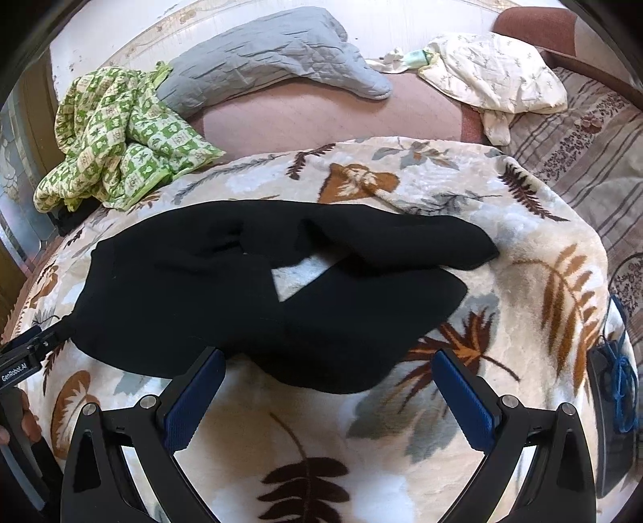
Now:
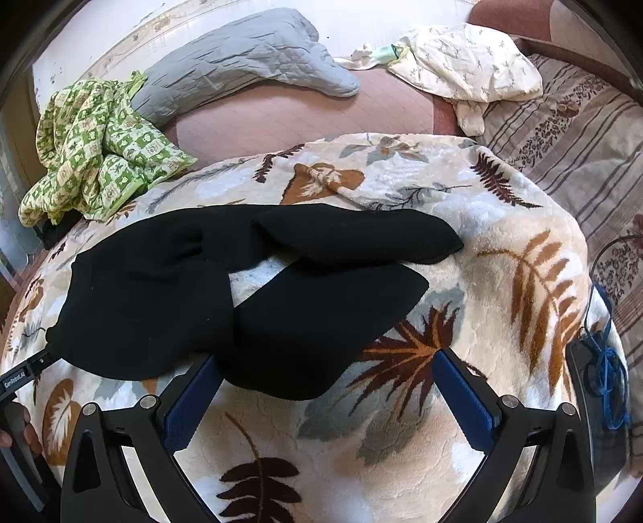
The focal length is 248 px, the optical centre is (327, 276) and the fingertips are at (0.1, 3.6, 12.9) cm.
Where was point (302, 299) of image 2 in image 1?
[351, 298]
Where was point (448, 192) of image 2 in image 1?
[481, 200]
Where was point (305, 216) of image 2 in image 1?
[358, 216]
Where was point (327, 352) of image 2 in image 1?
[374, 351]
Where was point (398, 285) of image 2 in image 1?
[440, 289]
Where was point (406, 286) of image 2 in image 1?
[447, 290]
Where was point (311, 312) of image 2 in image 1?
[362, 312]
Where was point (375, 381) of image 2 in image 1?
[422, 380]
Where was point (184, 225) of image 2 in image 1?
[225, 218]
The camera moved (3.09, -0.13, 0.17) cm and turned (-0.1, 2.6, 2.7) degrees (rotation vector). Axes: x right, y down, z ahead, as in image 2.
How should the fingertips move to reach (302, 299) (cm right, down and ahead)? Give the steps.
In image 1: (351, 298)
Lens distortion: small
Corrected for the turn = (351, 298) rotated by (0.1, -2.6, -2.7) degrees = (341, 297)
Shift in x = 341 − 302 = 39 px
Pixels from centre = 341 − 327 = 14 px
Depth = (focal length × move right − pixels from centre × move ahead) / shift = (248 × 3.09 − 14 × 0.17) / 39 = (766.32 − 2.38) / 39 = 763.94 / 39 = 19.6 cm
Right of the camera = (x − centre x) × depth / focal length = (302 − 327) × 19.6 / 248 = -2.0 cm
Down from the camera = (y − centre y) × depth / focal length = (299 − 276) × 19.6 / 248 = 1.8 cm
From the fingertips = (right, down, depth) − fingertips = (-2.0, 1.8, 19.6) − (0.1, 3.6, 12.9) = (-2.1, -1.8, 6.7) cm
Between the fingers? no
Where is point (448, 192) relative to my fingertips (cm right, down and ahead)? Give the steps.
In image 1: (481, 200)
Lens distortion: too large to triangulate
Estimated depth ≈ 28.4 cm
Right of the camera ≈ 15.9 cm
Down from the camera ≈ -11.1 cm
From the fingertips = (right, down, depth) − fingertips = (15.9, -11.1, 28.4) − (0.1, 3.6, 12.9) = (15.8, -14.7, 15.5) cm
Between the fingers? no
